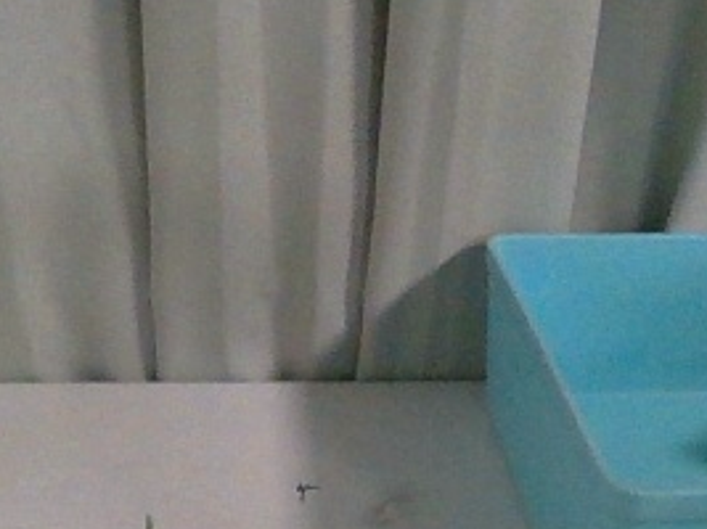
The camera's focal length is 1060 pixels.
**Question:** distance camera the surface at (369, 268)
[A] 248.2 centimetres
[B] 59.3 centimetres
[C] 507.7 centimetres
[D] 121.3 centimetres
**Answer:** B

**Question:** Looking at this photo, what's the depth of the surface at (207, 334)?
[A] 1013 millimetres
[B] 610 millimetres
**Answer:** B

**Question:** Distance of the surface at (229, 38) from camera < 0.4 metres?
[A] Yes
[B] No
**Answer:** B

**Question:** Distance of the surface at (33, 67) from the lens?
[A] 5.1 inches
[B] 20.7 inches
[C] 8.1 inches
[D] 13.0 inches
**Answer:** B

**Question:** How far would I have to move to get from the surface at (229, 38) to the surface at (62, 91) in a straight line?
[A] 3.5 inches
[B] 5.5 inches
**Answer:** A

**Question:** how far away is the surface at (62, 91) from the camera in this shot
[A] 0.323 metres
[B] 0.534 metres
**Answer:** B

